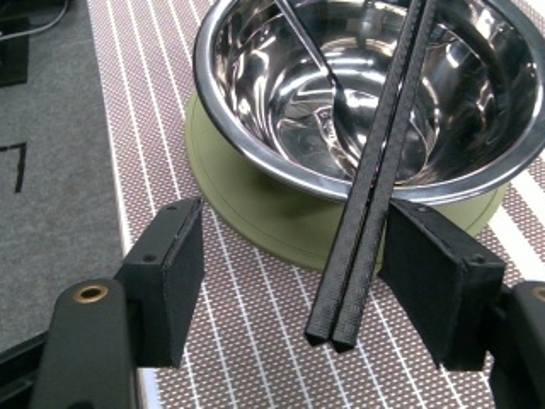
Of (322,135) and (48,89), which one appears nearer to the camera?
(322,135)

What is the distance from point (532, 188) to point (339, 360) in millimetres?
122

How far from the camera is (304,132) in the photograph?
183 mm

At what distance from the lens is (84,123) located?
1035mm

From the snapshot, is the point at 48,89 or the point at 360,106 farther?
the point at 48,89

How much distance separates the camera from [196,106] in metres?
0.190

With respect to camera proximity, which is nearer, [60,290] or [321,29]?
[321,29]

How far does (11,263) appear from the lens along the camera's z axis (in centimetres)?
85.1

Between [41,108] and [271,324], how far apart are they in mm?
1190

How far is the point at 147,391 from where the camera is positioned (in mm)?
135

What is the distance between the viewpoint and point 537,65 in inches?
5.55

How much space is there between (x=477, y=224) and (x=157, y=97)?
17.0 cm

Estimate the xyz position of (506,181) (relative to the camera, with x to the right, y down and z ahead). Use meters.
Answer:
(0.074, -0.007, 0.118)

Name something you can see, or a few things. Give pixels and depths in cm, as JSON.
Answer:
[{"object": "bowl", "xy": [498, 51], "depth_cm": 15.7}]

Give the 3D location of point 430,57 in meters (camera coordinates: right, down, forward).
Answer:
(0.077, -0.072, 0.181)

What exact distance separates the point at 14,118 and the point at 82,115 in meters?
0.204

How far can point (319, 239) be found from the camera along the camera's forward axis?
15.6 cm

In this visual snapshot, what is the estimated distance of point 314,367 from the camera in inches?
5.49
